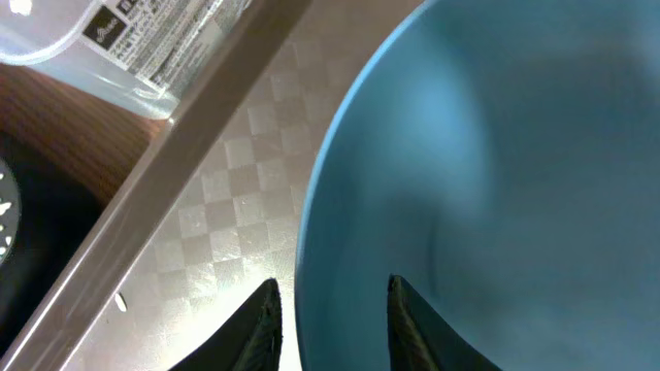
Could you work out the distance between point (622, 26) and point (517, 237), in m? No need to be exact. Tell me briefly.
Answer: Roughly 0.08 m in a straight line.
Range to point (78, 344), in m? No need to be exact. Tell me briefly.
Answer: It's roughly 0.14 m from the lens.
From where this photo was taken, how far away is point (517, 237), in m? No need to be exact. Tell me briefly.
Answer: I'd say 0.12 m.
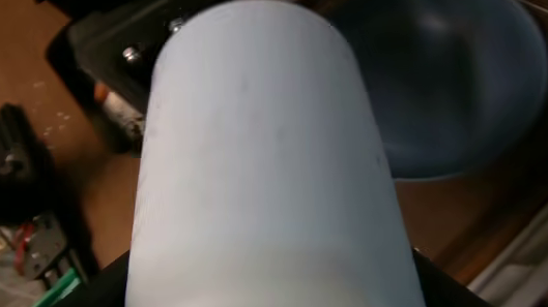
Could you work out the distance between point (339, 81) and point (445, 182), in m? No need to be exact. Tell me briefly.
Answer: Roughly 0.25 m in a straight line.
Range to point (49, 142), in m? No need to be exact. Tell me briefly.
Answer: It's roughly 0.48 m from the lens.
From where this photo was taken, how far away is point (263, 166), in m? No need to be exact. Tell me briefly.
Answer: I'd say 0.07 m.
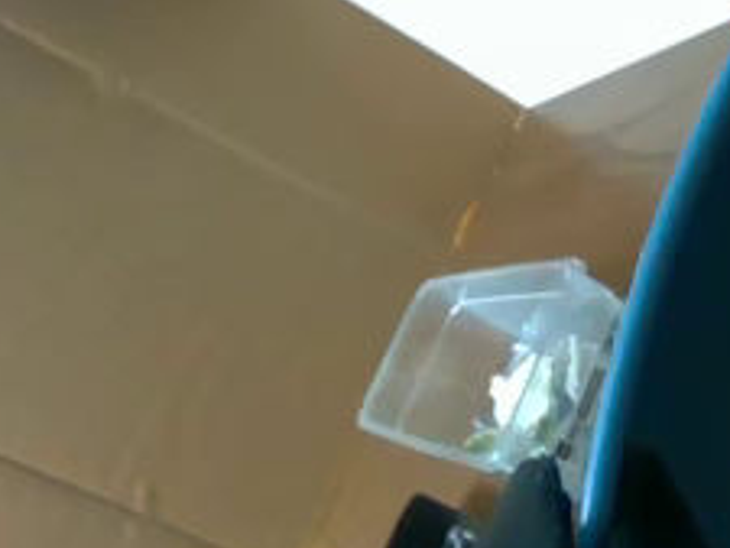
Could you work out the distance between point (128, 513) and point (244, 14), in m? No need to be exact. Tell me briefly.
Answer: Roughly 0.54 m in a straight line.
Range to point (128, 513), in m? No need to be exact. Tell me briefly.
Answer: It's roughly 1.16 m from the lens.
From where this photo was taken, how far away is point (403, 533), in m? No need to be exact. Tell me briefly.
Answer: I'd say 0.84 m.
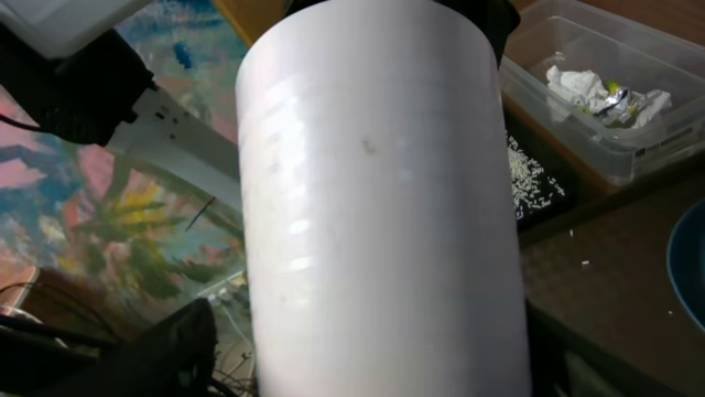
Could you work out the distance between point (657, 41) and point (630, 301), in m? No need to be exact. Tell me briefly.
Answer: Roughly 0.30 m in a straight line.
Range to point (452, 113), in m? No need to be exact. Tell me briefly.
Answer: It's roughly 0.07 m from the lens.
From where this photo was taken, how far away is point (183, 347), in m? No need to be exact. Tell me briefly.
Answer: I'd say 0.08 m.
